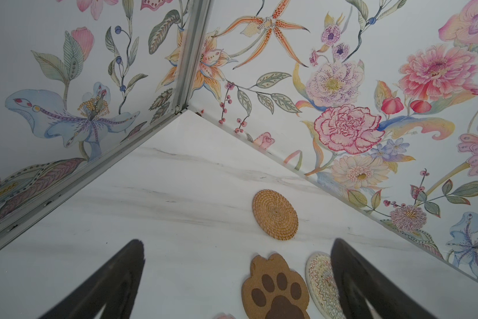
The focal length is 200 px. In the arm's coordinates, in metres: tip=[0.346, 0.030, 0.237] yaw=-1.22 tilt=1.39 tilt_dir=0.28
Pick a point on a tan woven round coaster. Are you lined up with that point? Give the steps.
Tan woven round coaster: at (275, 215)
Going straight down, the gripper lands: below the image
Offset right in the image ≈ 0.177 m
Offset up in the image ≈ 0.192 m
Image right, in the arm's axes = (cos(yaw), sin(yaw)) = (cos(-1.22), sin(-1.22)) = (0.344, -0.939)
Image up, in the arm's axes = (-sin(yaw), cos(yaw)) = (0.939, 0.344)
Move = offset right × image right + offset up × image up = 0.177 × (0.344, -0.939) + 0.192 × (0.939, 0.344) = (0.241, -0.100) m
Goal = tip + move = (0.346, 0.030) + (0.241, -0.100) = (0.587, -0.070) m
Distance to move = √(0.241² + (-0.100)²) = 0.261 m
Lined up (within 0.02 m)? 0.261 ≥ 0.02, so no
